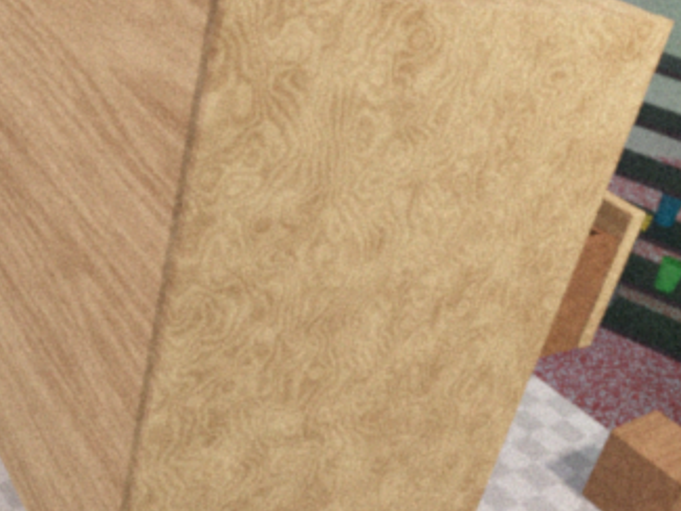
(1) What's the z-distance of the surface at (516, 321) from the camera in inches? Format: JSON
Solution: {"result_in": 20.3}
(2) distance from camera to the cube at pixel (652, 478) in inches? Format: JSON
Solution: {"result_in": 24.4}
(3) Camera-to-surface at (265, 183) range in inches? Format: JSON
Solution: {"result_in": 14.2}
